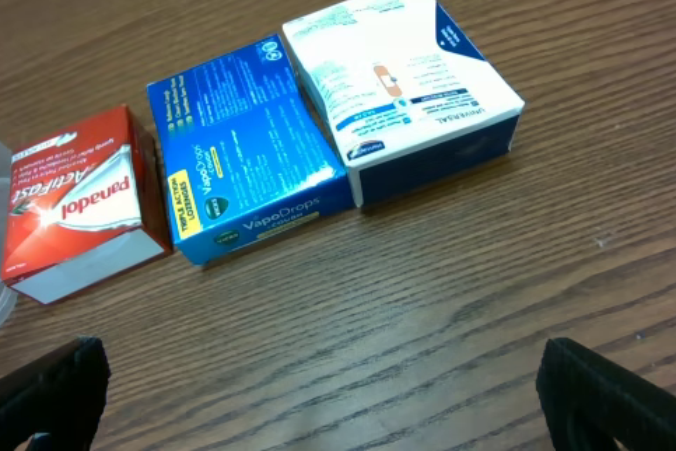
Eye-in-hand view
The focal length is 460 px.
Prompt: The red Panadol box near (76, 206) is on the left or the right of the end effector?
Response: left

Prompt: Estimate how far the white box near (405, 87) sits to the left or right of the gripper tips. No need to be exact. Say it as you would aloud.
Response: right: four centimetres

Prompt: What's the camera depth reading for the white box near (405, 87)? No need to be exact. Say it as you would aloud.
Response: twenty centimetres

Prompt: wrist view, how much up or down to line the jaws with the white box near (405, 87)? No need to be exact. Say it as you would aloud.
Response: up: three centimetres

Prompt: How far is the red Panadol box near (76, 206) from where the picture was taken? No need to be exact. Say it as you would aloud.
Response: twenty-two centimetres

